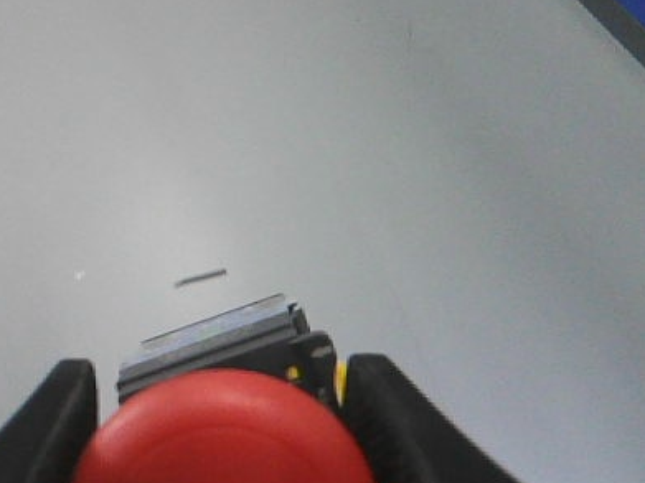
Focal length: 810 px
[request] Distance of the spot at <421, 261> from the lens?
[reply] Depth: 136.6 centimeters.
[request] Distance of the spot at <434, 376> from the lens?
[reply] Depth: 122.1 centimeters.
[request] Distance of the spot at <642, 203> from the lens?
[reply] Depth: 143.8 centimeters.
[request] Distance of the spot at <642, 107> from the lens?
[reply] Depth: 156.4 centimeters.
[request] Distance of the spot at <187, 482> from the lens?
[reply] Depth: 10.6 centimeters.
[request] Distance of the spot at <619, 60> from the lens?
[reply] Depth: 163.2 centimeters.
